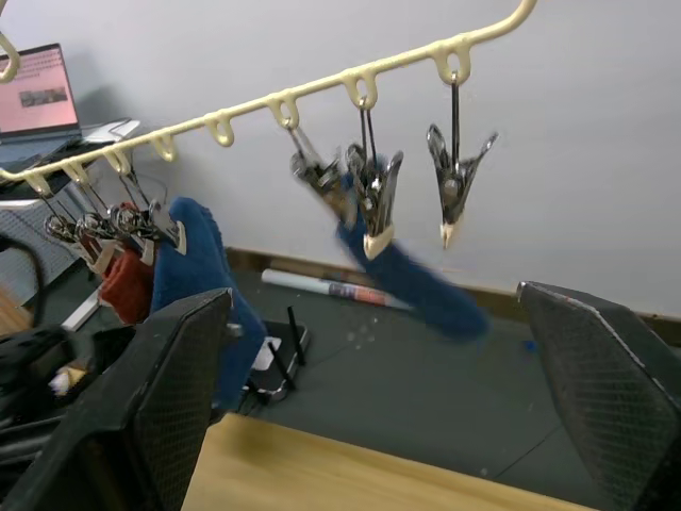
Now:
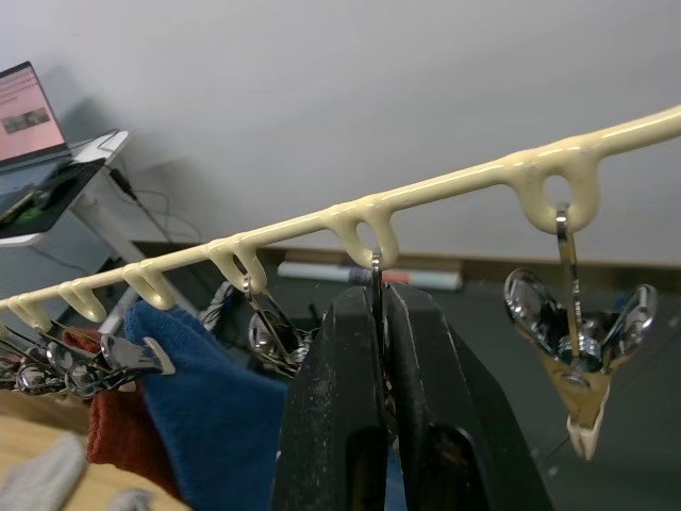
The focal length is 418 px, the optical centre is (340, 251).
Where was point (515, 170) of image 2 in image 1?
moved
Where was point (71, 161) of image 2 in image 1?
[81, 140]
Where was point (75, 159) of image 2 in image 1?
[84, 138]
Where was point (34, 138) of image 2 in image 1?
[48, 115]
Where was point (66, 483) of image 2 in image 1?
hidden
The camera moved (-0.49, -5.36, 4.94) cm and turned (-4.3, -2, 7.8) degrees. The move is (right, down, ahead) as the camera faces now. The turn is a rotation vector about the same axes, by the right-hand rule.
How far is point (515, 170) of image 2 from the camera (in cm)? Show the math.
Same point in image 1: it moved, so can't triangulate
Estimated depth ≈ 9.3 cm
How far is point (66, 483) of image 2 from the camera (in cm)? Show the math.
Same point in image 1: hidden, so can't triangulate
Estimated depth ≈ 40.7 cm
